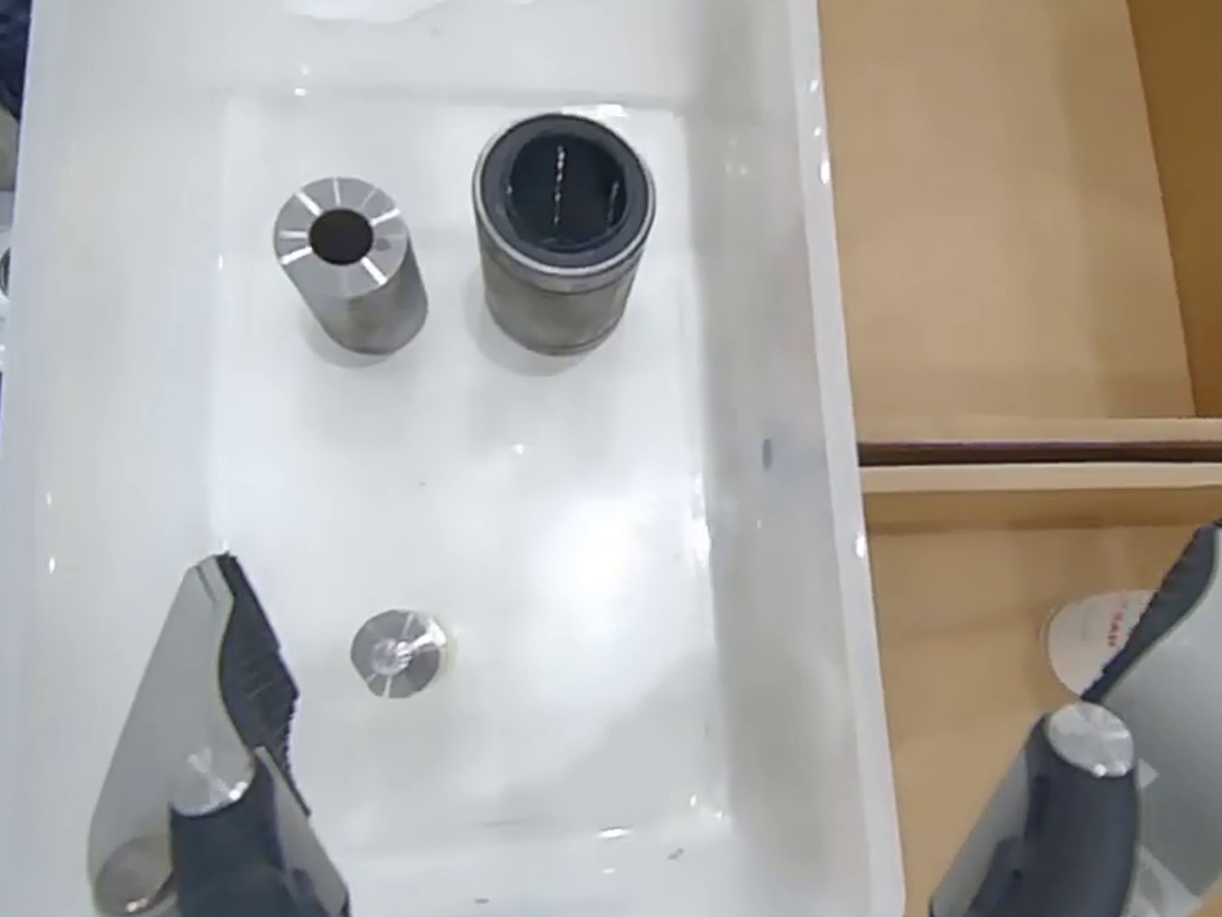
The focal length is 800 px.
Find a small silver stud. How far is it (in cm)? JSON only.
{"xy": [402, 655], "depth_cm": 22.5}
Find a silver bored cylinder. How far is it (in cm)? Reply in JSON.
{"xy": [349, 264], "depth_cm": 23.2}
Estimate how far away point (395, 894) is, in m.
0.255
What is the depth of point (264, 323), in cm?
27.4
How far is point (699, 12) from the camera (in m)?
0.265
